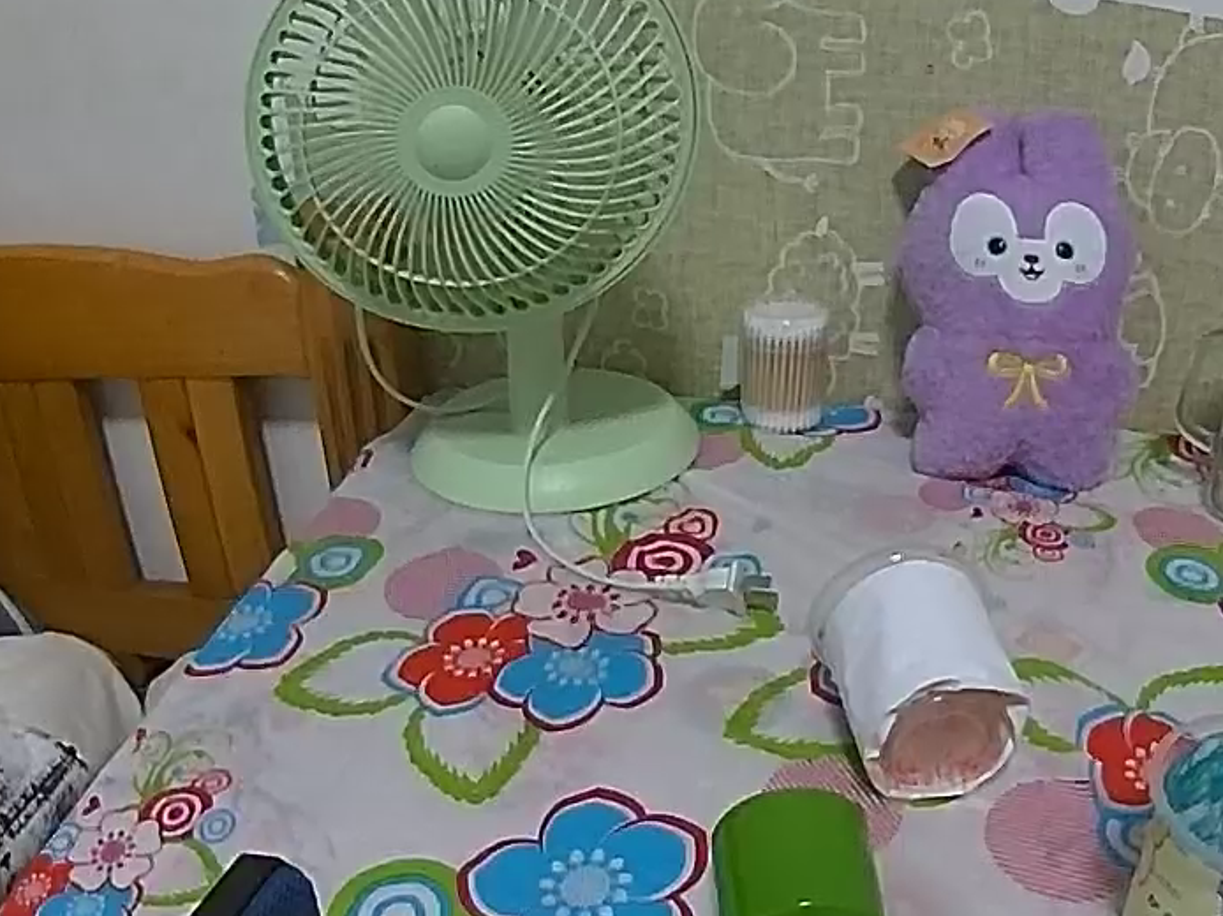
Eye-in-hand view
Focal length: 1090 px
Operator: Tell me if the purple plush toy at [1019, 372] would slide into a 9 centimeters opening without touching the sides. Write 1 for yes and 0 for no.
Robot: 0
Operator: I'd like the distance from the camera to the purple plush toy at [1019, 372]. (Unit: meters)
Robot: 0.595
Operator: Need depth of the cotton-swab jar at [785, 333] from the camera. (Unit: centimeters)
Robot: 66.3
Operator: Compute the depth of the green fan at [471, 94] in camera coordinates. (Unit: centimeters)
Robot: 44.0
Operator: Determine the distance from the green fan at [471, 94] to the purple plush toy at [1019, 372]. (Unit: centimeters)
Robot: 33.2
